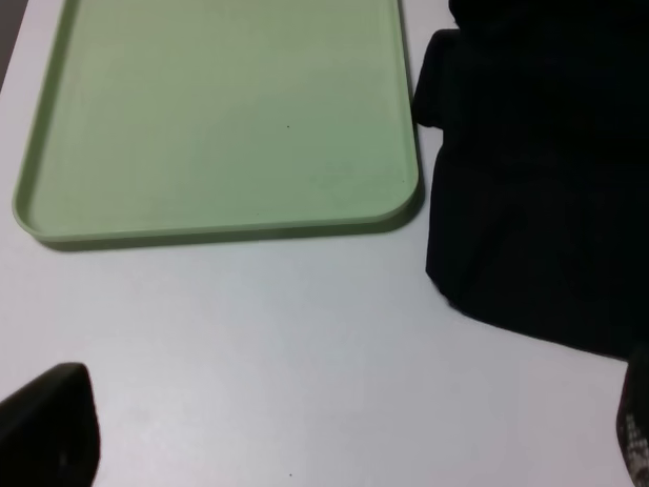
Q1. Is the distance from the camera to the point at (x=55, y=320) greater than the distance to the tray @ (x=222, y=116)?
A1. No

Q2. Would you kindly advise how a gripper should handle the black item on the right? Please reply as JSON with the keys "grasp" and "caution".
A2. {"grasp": "pinch an edge or a raised fold", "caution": "it looks soft and may shift or crumple, so lift it slowly"}

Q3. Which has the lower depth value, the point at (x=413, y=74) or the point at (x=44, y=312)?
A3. point at (x=44, y=312)

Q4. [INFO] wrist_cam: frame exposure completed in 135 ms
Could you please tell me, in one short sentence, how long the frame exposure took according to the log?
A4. The frame exposure took 135 ms.

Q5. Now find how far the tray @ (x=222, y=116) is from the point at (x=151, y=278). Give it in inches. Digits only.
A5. 5.3

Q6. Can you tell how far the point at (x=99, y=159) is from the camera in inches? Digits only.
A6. 18.0

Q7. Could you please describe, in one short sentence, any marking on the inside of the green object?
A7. There is a tiny dark speck on its otherwise plain surface.

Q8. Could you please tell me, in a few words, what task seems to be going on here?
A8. Possibly folding or moving black cloth

